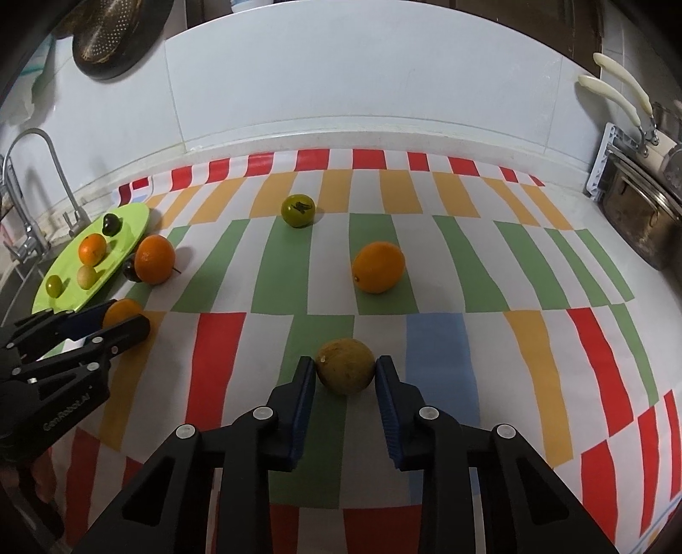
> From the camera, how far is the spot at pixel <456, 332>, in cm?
15cm
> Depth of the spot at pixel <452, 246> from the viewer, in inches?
8in
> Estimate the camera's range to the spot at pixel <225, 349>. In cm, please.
15cm
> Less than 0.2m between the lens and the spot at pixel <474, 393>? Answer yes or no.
yes
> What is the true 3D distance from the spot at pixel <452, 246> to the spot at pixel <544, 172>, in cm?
32cm
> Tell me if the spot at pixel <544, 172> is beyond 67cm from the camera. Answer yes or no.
no
